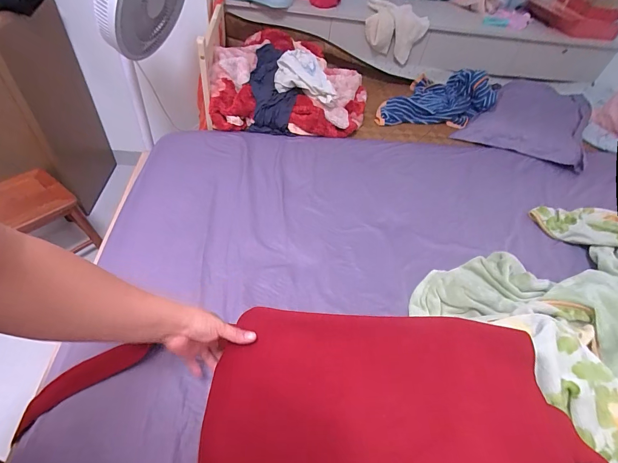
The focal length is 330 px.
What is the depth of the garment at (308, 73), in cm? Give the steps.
Opposite edges: (274, 76), (336, 93)
Physical size ≈ 20.6 cm
Size in pixels = sqrt((336 - 274)^2 + (93 - 76)^2) = 64 px
Distance from the camera = focal length * physical size / size in pixels = 330 * 20.6 / 64 = 106.2 cm
